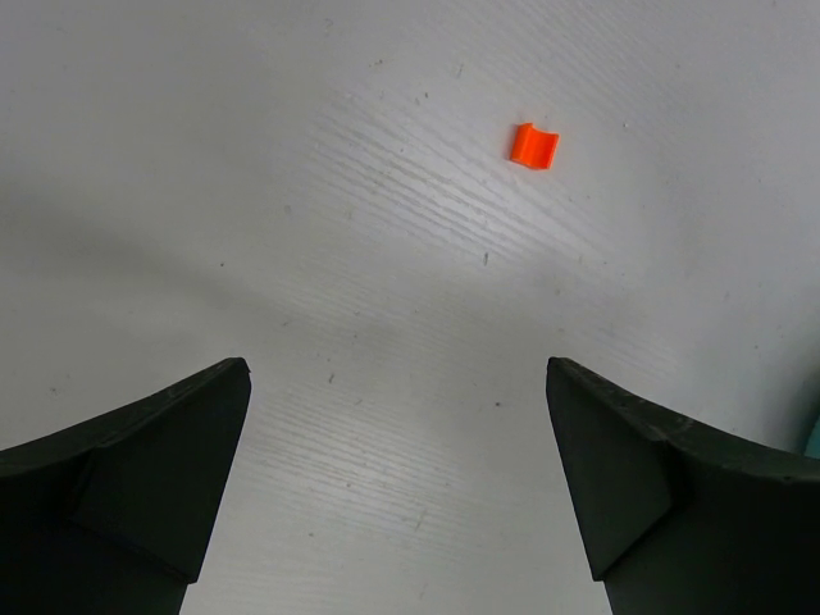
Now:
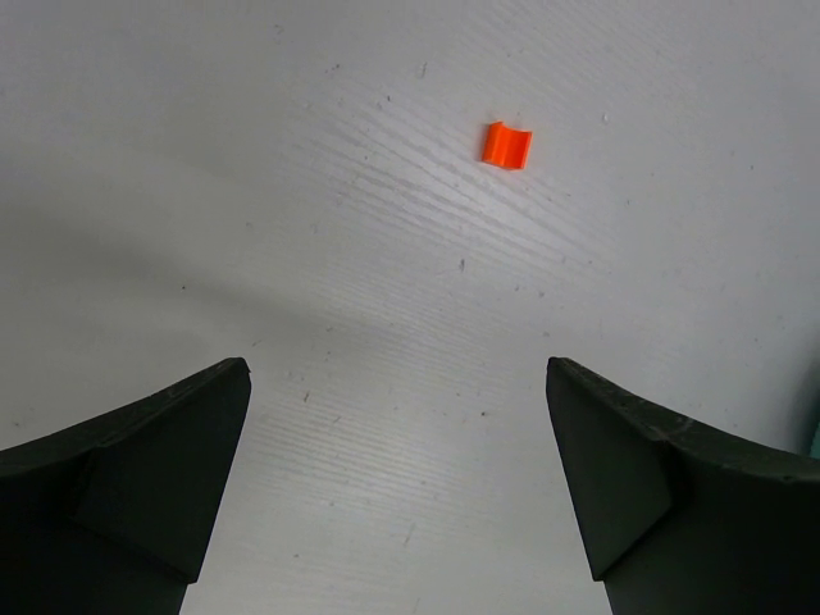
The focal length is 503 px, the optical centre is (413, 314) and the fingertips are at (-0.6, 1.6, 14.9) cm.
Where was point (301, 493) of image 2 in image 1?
[320, 473]
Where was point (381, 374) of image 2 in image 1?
[402, 360]
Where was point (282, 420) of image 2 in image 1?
[306, 400]
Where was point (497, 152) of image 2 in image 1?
[524, 152]
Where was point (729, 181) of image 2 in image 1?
[738, 192]
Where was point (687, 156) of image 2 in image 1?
[700, 166]
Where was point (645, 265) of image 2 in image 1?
[656, 269]
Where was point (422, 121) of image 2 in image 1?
[456, 118]
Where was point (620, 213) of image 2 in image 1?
[636, 216]
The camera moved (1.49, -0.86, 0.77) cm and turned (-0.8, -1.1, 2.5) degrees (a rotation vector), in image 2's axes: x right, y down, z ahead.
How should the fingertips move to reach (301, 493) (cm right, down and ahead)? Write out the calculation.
Match in image 1: (320, 473)
Lens distortion: small
Without the rotation = (320, 473) rotated by (0.8, 1.1, -2.5) degrees = (337, 468)
Shift in x = 337 - 301 = 36 px
Pixels from centre = 337 - 413 = -76 px
Depth = (focal length * move right - pixels from centre * move ahead) / shift = (503 * 1.49 - (-76) * 0.77) / 36 = (749.47 - (-58.52)) / 36 = 807.99 / 36 = 22.4 cm
Right of the camera = (x - centre x) * depth / focal length = (301 - 413) * 22.4 / 503 = -5.0 cm
Down from the camera = (y - centre y) * depth / focal length = (493 - 314) * 22.4 / 503 = 8.0 cm
Offset = (right, down, depth) - fingertips = (-5.0, 8.0, 22.4) - (-0.6, 1.6, 14.9) = (-4.4, 6.4, 7.5) cm
Between the fingers? no
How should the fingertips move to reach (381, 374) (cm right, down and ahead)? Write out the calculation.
Match in image 1: (402, 360)
Lens distortion: small
Without the rotation = (402, 360) rotated by (0.8, 1.1, -2.5) degrees = (414, 353)
Shift in x = 414 - 381 = 33 px
Pixels from centre = 414 - 413 = 1 px
Depth = (focal length * move right - pixels from centre * move ahead) / shift = (503 * 1.49 - 1 * 0.77) / 33 = (749.47 - 0.77) / 33 = 748.7 / 33 = 22.7 cm
Right of the camera = (x - centre x) * depth / focal length = (381 - 413) * 22.7 / 503 = -1.4 cm
Down from the camera = (y - centre y) * depth / focal length = (374 - 314) * 22.7 / 503 = 2.7 cm
Offset = (right, down, depth) - fingertips = (-1.4, 2.7, 22.7) - (-0.6, 1.6, 14.9) = (-0.8, 1.1, 7.8) cm
Between the fingers? no
